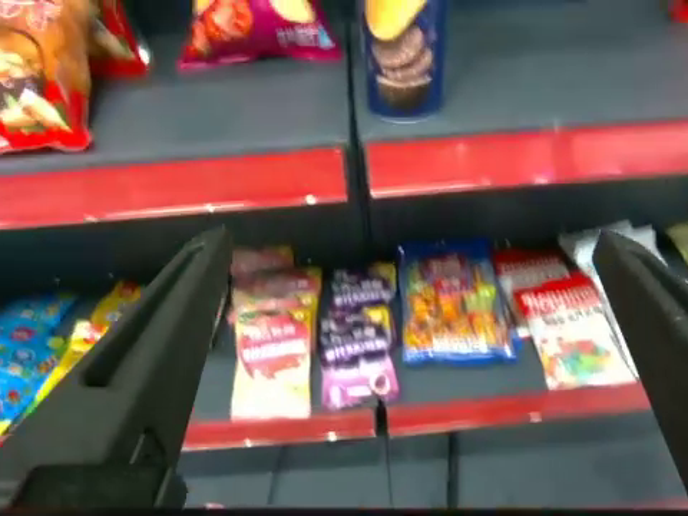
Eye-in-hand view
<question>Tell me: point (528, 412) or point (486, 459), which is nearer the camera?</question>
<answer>point (528, 412)</answer>
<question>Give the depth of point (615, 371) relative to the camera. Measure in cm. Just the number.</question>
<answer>65.2</answer>
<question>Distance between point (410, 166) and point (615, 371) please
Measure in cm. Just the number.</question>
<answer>48.8</answer>
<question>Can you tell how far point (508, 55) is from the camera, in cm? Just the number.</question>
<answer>48.6</answer>
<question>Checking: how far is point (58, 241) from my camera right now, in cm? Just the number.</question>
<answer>90.0</answer>
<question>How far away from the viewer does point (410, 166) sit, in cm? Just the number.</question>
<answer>39.6</answer>
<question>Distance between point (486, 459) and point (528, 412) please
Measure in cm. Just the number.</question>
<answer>40.4</answer>
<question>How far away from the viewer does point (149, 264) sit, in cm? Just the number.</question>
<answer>93.1</answer>
